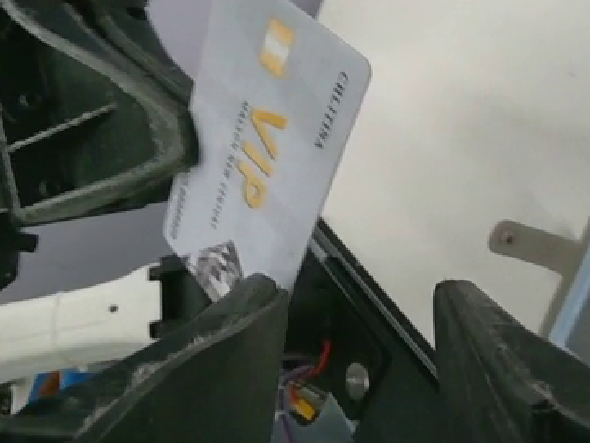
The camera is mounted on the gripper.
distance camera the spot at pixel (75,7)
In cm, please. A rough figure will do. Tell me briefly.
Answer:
Approximately 22 centimeters.
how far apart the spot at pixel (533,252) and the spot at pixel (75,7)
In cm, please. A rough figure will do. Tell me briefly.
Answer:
Looks like 27 centimeters.
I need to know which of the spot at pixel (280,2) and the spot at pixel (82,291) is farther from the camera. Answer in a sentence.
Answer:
My answer is the spot at pixel (82,291).
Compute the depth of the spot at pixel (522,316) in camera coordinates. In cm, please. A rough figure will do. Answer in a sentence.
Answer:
I'd say 38 centimeters.
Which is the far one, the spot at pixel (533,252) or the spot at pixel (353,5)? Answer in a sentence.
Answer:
The spot at pixel (353,5) is the farther one.
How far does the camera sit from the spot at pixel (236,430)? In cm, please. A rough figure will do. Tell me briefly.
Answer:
Approximately 10 centimeters.
